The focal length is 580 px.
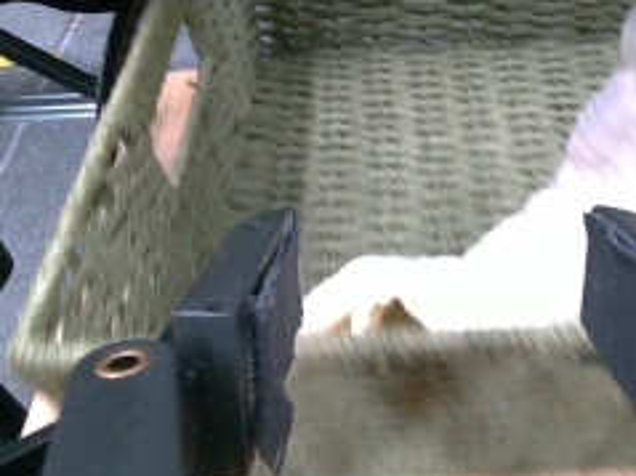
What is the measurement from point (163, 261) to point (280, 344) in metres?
0.143

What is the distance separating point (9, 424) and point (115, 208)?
1.128 ft

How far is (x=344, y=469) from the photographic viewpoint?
0.704ft

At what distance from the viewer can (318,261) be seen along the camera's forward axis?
28.6 cm

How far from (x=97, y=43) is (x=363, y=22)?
133.5 cm

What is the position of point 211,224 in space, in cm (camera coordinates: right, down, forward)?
(-4.8, -0.6, 27.6)

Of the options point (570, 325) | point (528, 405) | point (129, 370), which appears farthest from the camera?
point (528, 405)

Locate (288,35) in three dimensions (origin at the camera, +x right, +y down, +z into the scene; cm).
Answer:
(-1.8, -12.8, 36.4)

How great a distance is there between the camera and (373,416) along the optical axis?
0.173 metres

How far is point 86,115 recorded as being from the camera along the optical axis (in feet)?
4.398

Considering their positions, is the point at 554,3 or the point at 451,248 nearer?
the point at 451,248

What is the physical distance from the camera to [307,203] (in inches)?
12.09

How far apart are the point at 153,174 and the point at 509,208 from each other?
172 millimetres

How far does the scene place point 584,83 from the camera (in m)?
0.328

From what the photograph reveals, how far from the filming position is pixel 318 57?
1.219 ft

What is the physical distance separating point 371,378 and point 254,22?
269 millimetres

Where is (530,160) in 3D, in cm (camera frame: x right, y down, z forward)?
(11.6, -4.2, 30.2)

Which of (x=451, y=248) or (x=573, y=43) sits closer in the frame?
(x=451, y=248)

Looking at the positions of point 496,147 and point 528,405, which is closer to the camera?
point 528,405

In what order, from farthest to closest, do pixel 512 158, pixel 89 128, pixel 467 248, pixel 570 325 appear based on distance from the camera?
pixel 89 128
pixel 512 158
pixel 467 248
pixel 570 325

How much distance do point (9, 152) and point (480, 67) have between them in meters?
1.226

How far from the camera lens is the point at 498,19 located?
1.117 feet

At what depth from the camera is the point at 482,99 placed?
332 millimetres
